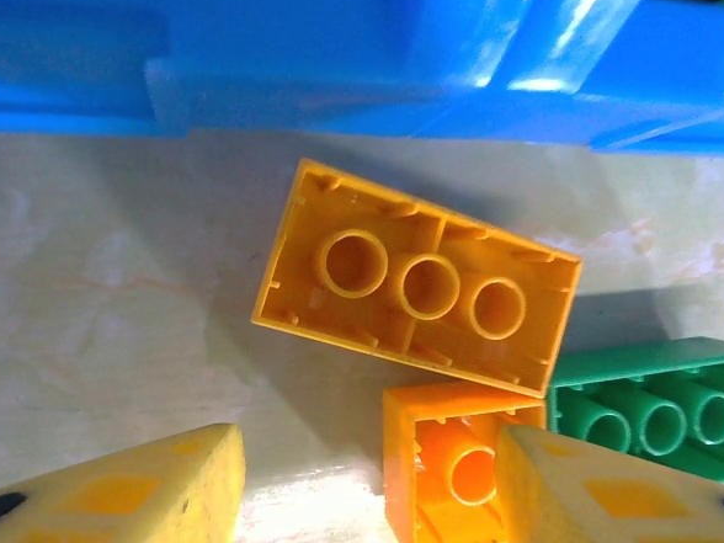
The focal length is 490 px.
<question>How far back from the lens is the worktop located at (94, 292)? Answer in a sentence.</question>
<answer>The worktop located at (94, 292) lies at roughly 10.2 cm from the camera.</answer>
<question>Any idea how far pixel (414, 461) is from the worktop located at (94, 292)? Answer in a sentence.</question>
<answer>Taking depth into account, pixel (414, 461) and the worktop located at (94, 292) are 7.6 cm apart.</answer>
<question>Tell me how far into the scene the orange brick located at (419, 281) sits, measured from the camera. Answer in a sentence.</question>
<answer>The camera sees the orange brick located at (419, 281) at a depth of 10.3 cm.</answer>
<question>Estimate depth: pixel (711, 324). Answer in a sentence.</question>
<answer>Along the camera's viewing axis, pixel (711, 324) is 14.4 cm out.</answer>
